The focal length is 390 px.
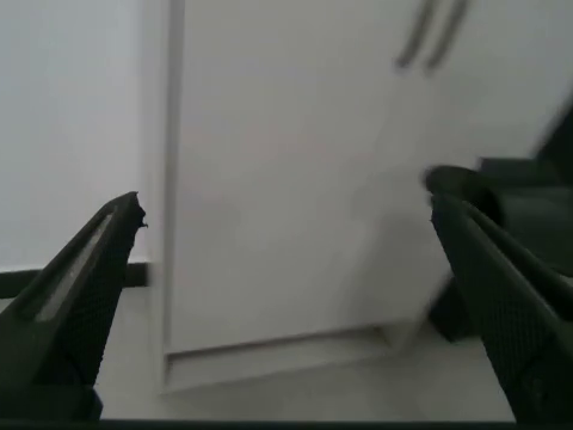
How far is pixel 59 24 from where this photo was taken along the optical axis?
1.803 ft

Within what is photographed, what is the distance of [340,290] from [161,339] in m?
0.33

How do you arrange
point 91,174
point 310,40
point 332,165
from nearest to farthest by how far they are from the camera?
point 310,40, point 332,165, point 91,174

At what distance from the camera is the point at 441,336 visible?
1.02 meters

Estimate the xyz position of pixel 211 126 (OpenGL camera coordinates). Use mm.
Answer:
(-82, 96, -414)

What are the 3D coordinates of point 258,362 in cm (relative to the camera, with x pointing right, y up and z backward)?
(-6.4, -32.0, -82.8)

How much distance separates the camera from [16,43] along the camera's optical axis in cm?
54.3

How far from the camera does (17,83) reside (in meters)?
0.57

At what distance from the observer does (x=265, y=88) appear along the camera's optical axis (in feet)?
1.35

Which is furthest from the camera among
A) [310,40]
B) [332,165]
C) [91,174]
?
[91,174]

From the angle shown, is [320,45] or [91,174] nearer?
[320,45]

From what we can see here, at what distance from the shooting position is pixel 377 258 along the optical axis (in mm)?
682

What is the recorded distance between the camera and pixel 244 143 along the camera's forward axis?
0.44 m

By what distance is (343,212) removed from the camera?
579 millimetres

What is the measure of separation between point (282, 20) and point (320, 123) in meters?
0.13

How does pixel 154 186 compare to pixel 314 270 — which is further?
pixel 314 270

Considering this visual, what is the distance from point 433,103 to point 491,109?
0.344 feet

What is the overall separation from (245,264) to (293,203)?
4.78 inches

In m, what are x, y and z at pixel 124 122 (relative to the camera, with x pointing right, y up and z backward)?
(-0.288, 0.164, -0.663)

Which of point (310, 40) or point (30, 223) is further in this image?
point (30, 223)

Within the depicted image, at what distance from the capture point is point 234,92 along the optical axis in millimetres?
401

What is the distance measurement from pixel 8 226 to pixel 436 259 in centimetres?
82.0

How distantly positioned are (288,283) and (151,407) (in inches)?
14.57
